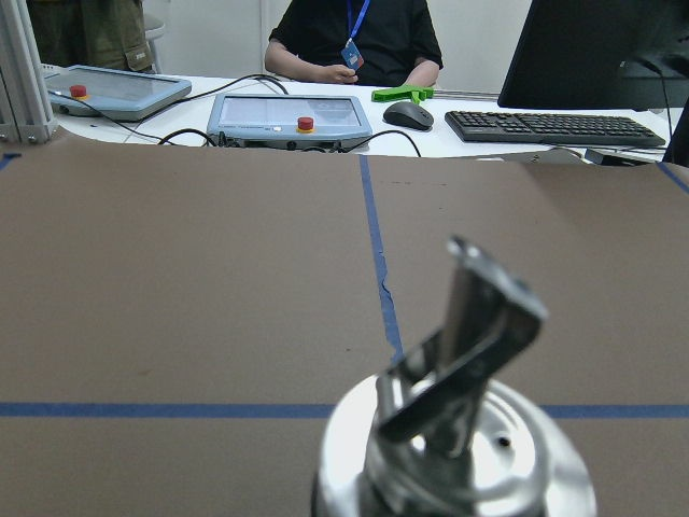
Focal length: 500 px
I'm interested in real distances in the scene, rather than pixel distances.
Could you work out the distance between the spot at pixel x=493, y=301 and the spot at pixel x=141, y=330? approx. 26.8 centimetres
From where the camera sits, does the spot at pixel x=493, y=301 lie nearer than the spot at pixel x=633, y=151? yes
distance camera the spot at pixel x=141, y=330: approx. 34.9 centimetres
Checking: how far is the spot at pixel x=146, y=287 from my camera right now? approx. 38.9 centimetres
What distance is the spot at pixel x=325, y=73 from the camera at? approx. 157.2 centimetres
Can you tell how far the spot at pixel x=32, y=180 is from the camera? approx. 51.3 centimetres
